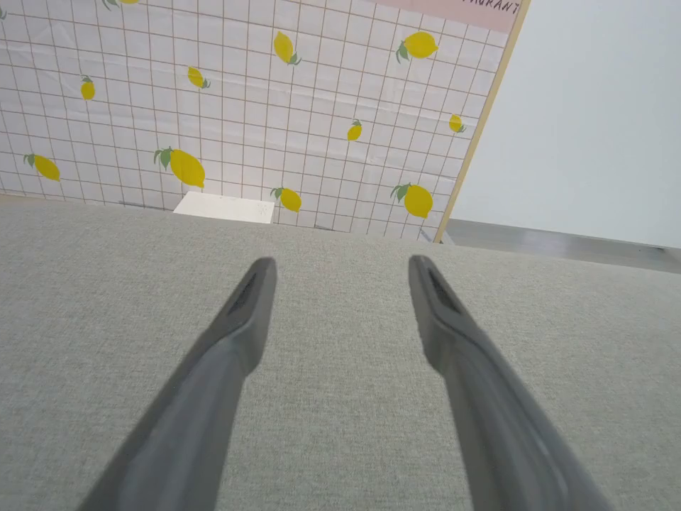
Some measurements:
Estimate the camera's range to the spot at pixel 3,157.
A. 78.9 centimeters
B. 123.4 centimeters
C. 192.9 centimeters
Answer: A.
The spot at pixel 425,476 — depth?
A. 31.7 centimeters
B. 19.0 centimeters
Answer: B.
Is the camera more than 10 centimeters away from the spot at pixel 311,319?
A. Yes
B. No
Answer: A.
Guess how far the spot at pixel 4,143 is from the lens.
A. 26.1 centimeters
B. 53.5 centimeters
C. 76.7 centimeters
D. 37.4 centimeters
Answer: C.
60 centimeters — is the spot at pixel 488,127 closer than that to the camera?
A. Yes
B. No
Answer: B.
